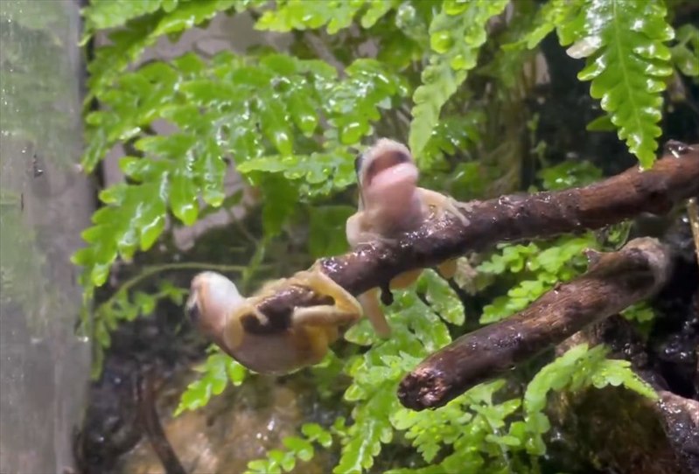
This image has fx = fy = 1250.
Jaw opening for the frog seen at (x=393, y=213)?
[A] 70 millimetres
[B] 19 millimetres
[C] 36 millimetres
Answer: [B]
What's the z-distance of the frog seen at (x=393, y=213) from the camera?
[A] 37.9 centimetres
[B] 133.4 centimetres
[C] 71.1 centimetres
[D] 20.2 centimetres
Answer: [D]
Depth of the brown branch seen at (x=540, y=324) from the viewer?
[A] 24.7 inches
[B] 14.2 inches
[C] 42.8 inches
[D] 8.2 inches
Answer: [D]
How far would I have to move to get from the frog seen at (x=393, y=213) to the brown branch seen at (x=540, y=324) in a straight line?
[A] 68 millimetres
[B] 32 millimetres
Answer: [B]
